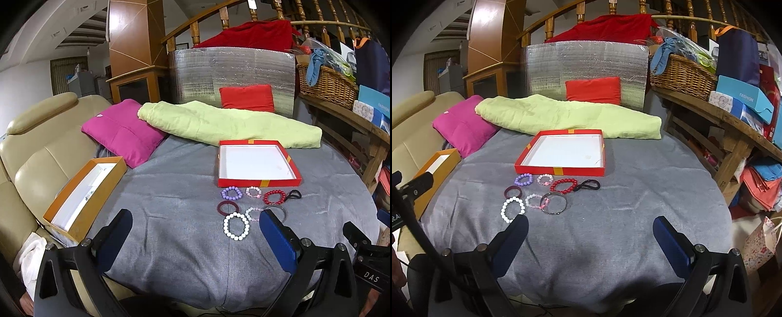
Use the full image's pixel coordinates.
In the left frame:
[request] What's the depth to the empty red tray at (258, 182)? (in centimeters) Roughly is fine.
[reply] 40 centimeters
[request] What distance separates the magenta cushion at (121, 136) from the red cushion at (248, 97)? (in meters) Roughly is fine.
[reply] 0.90 meters
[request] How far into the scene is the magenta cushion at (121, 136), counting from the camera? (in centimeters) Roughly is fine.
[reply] 58 centimeters
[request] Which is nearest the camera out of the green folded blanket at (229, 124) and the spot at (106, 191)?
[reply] The spot at (106, 191)
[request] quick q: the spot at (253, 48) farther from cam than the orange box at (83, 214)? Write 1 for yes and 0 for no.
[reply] 1
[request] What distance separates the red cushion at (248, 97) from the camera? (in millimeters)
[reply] 977 millimeters
